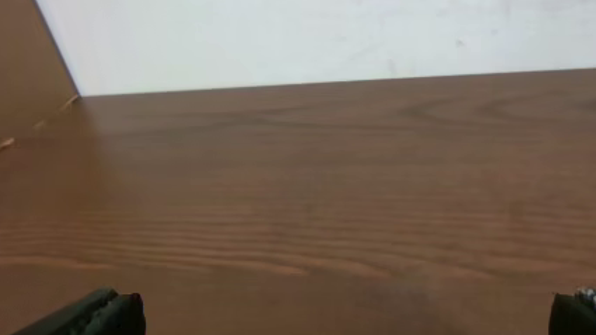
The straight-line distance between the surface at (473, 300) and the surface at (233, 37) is 0.48 meters.
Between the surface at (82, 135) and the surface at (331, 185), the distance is 0.38 meters.
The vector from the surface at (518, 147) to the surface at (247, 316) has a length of 0.29 meters.
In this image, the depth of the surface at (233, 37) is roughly 0.63 meters.
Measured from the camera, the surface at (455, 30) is 0.55 meters away.
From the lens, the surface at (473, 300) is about 0.29 meters away.
